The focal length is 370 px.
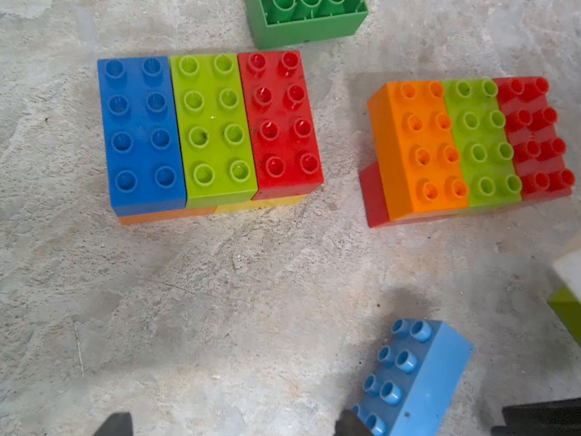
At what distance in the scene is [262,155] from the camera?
0.542 ft

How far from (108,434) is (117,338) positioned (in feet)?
0.313

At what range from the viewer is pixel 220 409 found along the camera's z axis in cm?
17.3

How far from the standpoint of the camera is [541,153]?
8.45 inches

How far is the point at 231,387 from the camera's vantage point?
0.577ft

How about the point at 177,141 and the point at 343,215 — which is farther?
the point at 343,215

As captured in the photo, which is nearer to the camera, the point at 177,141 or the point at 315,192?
the point at 177,141

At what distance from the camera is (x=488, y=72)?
0.870 feet

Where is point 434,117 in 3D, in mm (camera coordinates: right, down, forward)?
(69, -47, 195)

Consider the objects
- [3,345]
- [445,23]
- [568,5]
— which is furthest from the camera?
[568,5]

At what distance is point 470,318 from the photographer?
8.88 inches

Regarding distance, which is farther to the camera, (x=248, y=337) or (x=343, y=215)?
(x=343, y=215)

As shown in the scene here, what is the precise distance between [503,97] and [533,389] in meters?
0.151

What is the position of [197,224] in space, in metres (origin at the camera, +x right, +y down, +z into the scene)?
(-0.049, 0.003, 0.185)

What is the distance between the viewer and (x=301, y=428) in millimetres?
183

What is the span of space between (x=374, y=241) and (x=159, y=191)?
0.123 m

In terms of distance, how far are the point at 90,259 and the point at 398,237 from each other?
0.166 m

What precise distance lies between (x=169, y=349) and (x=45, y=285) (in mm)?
65

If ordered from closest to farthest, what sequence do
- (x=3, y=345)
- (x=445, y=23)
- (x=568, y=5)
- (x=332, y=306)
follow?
(x=3, y=345), (x=332, y=306), (x=445, y=23), (x=568, y=5)

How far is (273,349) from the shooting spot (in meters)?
0.186

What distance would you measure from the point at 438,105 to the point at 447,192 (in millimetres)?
43

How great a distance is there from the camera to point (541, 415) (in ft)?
0.625

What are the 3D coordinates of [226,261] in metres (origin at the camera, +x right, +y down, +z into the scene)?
(-0.035, 0.021, 0.187)
